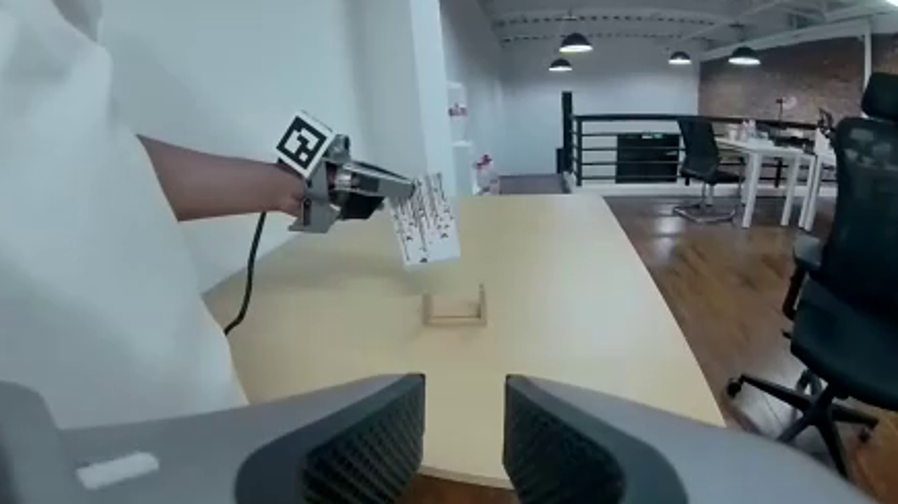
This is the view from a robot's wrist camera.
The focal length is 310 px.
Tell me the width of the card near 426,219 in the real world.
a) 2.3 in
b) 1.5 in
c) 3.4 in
c
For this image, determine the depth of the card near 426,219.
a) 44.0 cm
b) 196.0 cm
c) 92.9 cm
a
